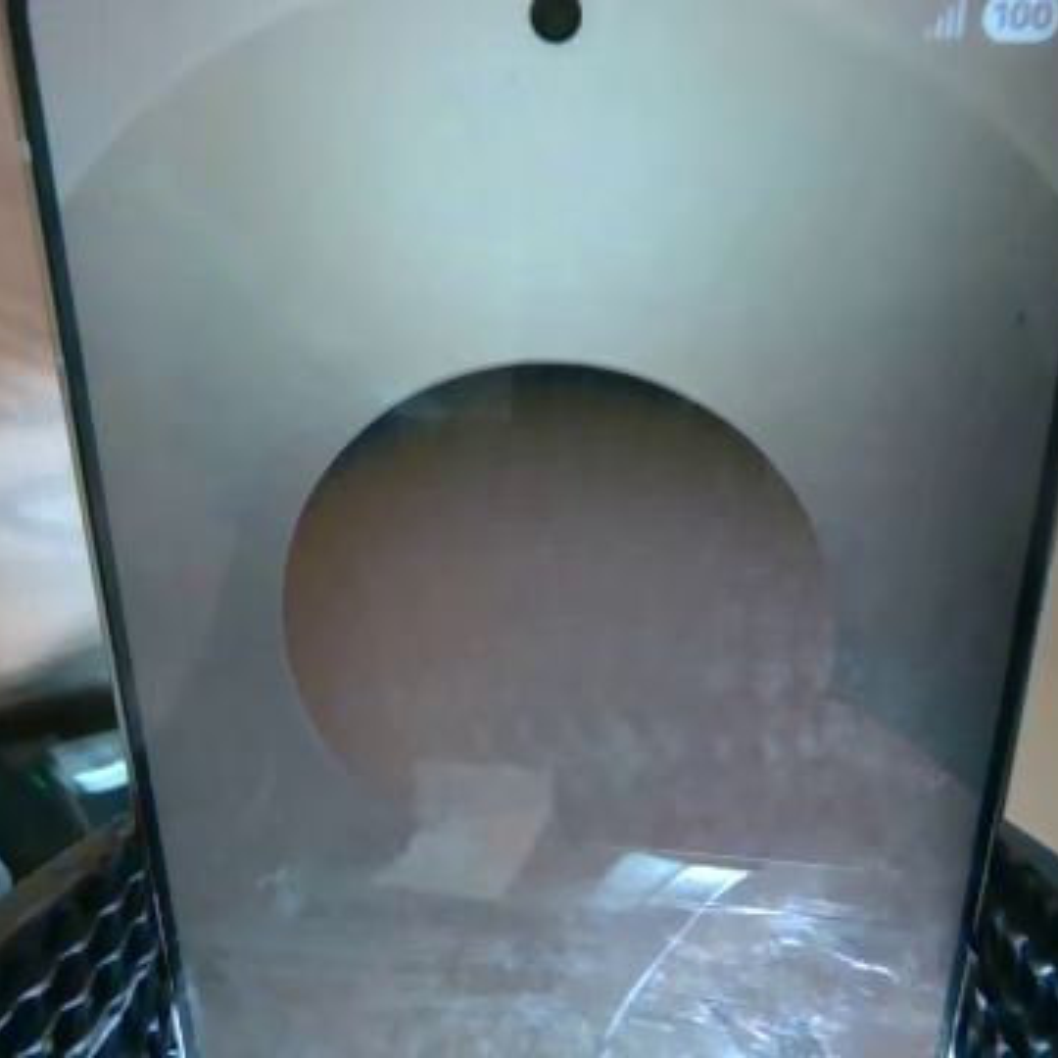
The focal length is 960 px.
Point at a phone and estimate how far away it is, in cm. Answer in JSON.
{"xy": [577, 292], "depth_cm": 7.0}
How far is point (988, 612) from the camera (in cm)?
7.7
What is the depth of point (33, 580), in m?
0.397
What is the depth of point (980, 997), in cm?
8.6
